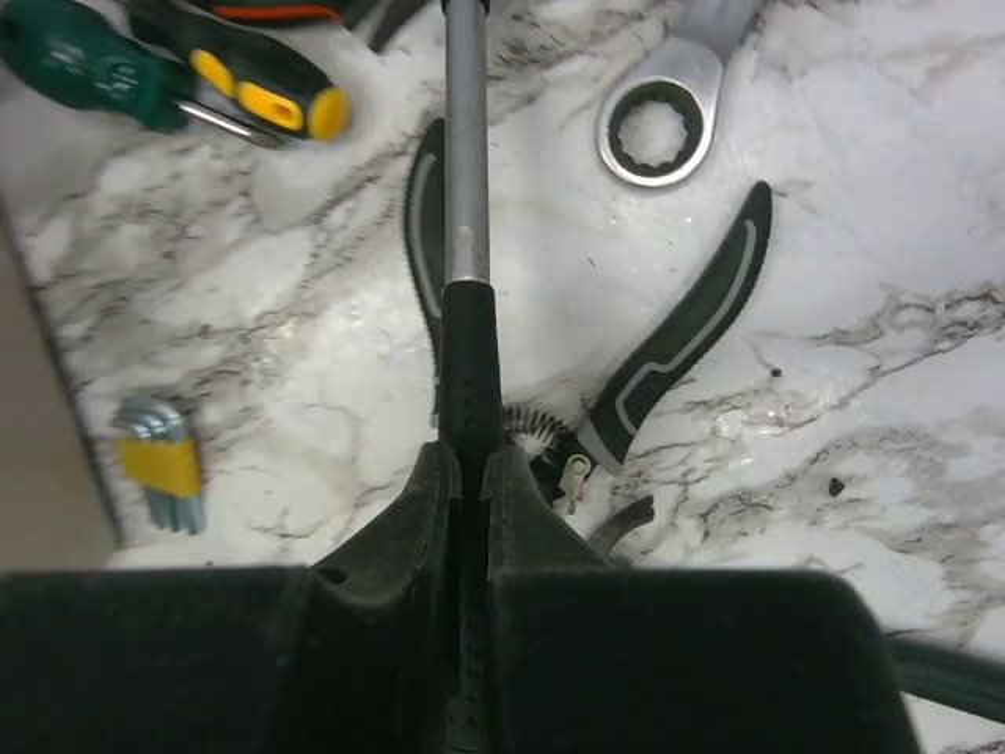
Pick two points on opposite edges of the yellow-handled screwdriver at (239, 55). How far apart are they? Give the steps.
Physical size ≈ 2.2 cm
Edge pixels: (218, 88), (255, 32)
Size in the image = sqrt((255 - 218)^2 + (88 - 32)^2) = 67 px
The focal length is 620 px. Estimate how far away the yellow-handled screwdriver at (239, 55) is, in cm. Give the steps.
Depth = focal length * physical size / size in the image = 620 * 2.2 / 67 = 20.4 cm
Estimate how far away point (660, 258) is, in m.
0.206
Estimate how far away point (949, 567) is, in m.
0.207
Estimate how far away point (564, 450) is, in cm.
21.5
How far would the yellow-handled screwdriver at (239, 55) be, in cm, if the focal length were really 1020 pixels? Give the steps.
Depth = focal length * physical size / size in the image = 1020 * 2.2 / 67 = 33.5 cm
